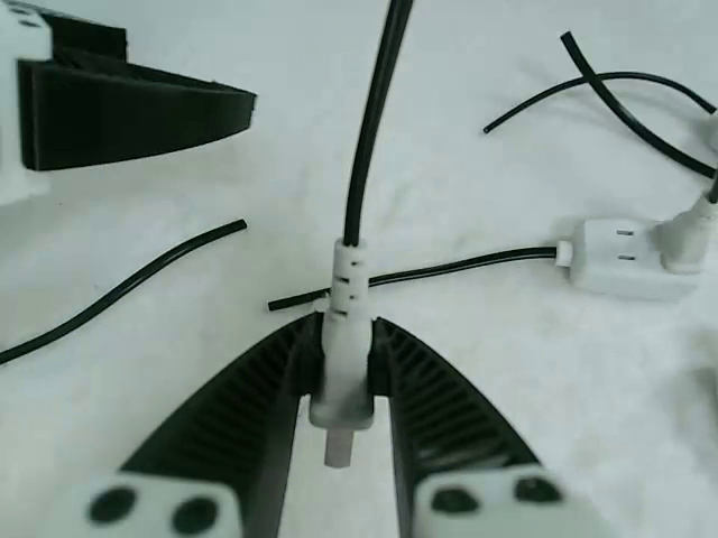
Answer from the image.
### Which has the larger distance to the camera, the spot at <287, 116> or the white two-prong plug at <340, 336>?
the spot at <287, 116>

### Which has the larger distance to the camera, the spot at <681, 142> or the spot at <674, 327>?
the spot at <681, 142>

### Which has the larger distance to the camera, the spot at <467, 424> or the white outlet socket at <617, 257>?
the white outlet socket at <617, 257>

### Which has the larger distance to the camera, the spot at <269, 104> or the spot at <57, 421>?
the spot at <269, 104>

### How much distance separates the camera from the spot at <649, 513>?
approximately 18.6 centimetres

